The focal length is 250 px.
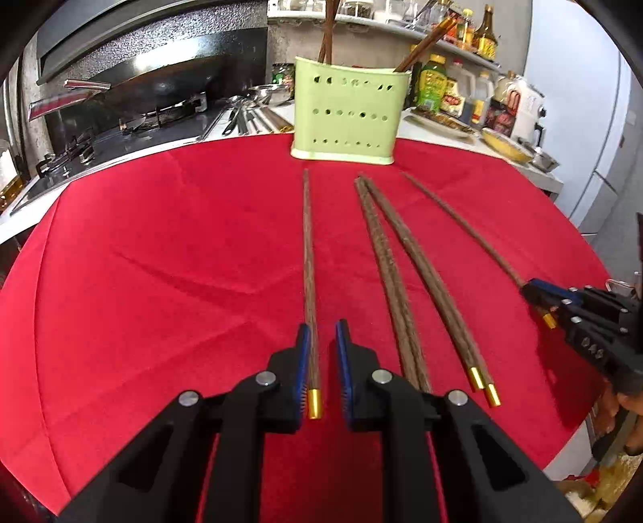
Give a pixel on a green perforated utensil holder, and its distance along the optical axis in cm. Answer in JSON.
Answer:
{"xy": [346, 117], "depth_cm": 26.0}

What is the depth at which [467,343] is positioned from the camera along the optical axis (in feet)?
0.45

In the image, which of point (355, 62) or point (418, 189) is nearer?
point (418, 189)

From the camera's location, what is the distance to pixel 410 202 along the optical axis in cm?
24.8

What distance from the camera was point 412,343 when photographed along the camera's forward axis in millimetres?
138

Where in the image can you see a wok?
[133, 93]

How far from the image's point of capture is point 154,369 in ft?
0.38

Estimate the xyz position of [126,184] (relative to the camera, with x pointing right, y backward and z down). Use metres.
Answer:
(-0.275, -0.255, -0.123)

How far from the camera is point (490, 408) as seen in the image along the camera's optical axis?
0.11 m

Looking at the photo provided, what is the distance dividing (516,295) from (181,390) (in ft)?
0.88

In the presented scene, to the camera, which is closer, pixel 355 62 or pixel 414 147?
pixel 414 147

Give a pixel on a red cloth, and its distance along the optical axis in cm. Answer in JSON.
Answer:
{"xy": [161, 250], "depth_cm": 17.8}

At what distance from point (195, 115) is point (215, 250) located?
0.51m

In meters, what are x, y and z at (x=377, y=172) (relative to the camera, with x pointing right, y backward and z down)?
(0.071, -0.288, -0.123)

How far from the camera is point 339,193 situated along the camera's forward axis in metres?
0.25

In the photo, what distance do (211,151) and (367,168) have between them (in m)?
0.23

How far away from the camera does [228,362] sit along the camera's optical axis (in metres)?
0.13

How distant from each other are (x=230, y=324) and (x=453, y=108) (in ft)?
3.15

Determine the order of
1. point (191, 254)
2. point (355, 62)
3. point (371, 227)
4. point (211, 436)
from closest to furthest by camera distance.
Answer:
1. point (211, 436)
2. point (191, 254)
3. point (371, 227)
4. point (355, 62)

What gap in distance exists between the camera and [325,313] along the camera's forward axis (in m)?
0.15
